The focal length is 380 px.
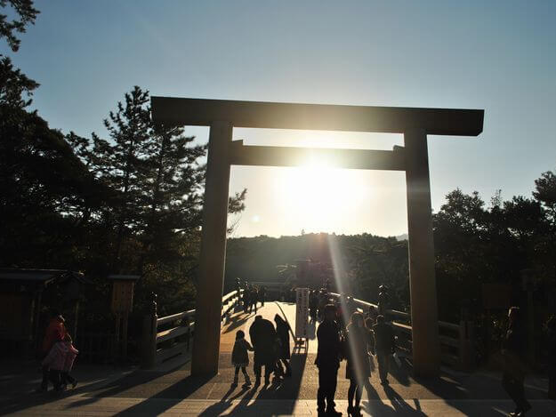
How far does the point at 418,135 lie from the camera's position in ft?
30.4

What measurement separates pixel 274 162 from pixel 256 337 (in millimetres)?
4173

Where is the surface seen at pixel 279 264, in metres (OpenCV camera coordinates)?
(0.29, 8.43, 57.87)

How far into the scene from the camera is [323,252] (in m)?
45.7

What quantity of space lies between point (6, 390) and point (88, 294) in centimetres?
1077

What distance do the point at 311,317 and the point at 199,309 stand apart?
43.7 ft

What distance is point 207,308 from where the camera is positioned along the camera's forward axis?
28.0ft

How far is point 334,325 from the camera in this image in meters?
5.89

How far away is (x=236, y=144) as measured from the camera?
9.40 metres

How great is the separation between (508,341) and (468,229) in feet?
119

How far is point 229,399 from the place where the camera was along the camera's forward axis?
6.77m

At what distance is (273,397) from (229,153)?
17.9 feet

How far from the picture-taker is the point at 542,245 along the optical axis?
1762cm

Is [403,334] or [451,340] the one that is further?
[403,334]

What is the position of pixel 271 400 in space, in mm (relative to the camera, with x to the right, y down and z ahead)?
(-107, 3399, 6804)

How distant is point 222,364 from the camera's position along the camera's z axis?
10.1 m

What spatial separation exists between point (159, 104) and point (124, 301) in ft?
16.5

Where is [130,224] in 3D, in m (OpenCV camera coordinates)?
(-7.38, 0.80, 19.48)

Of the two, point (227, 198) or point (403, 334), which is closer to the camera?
point (227, 198)

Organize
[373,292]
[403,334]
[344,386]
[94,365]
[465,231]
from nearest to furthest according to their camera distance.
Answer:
1. [344,386]
2. [94,365]
3. [403,334]
4. [373,292]
5. [465,231]

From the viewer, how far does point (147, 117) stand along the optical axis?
70.6ft

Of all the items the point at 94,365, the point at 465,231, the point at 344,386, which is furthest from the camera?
the point at 465,231

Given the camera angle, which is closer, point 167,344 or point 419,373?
point 419,373
